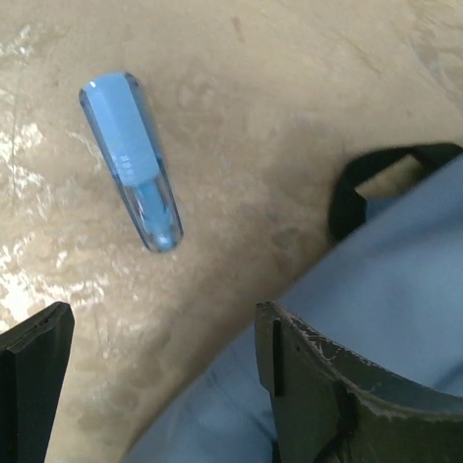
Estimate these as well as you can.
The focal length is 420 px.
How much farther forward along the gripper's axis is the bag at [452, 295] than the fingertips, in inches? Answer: 0.5 inches ahead.
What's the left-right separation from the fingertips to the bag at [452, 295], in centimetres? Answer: 11.0 centimetres right, approximately.
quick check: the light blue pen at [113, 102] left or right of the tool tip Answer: Should be left.
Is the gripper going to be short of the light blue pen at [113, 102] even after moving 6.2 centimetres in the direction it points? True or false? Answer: True
